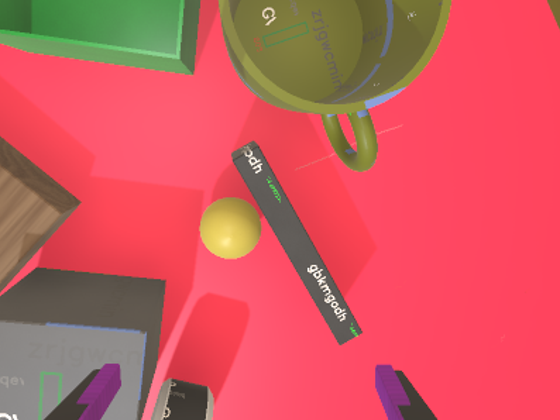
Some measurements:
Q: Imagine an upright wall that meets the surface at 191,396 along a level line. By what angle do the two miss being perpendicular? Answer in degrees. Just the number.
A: 89
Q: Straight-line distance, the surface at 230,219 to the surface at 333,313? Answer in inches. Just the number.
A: 3.4
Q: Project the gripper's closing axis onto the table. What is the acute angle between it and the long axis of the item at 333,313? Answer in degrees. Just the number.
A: 61
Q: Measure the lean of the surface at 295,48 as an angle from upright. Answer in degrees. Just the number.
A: 90
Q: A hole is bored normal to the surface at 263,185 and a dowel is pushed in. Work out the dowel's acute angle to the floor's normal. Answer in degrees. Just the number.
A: 0
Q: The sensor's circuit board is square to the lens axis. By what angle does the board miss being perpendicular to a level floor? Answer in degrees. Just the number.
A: 75
